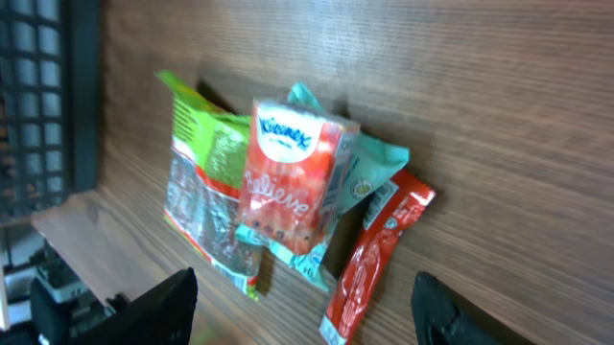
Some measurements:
Between pixel 309,189 and pixel 369,123, the more distant from the lens is pixel 369,123.
Along the camera's viewing axis, pixel 318,189 is 5.9 in out.
The z-distance from the camera to pixel 559,128 is 5.7 in.
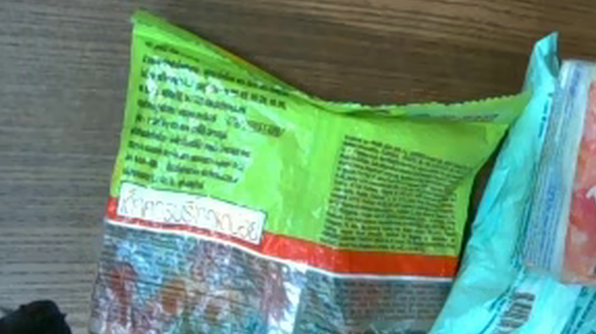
Along the camera's viewing axis, pixel 499,295 is 9.4 in out.
The z-distance from the camera to pixel 36,193 is 10.1 in.
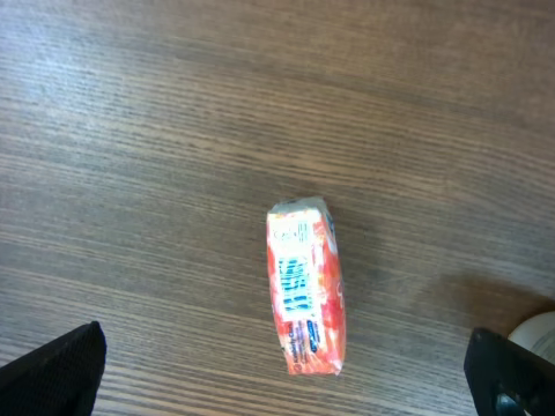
Along the camera's viewing axis, pixel 227,348 is 8.6 in out.
The z-distance from the camera to pixel 384,96 is 7.9 in.
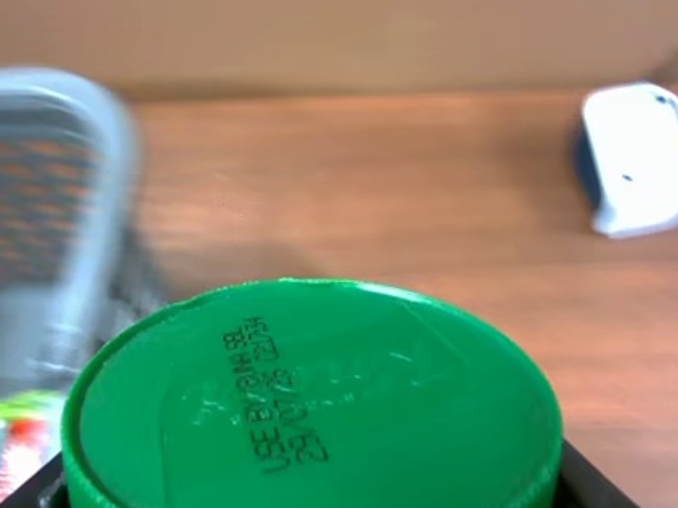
Along the camera's viewing axis, pixel 611,215 is 20.2 in out.
The z-distance from the camera to pixel 366,127 is 24.3 in.
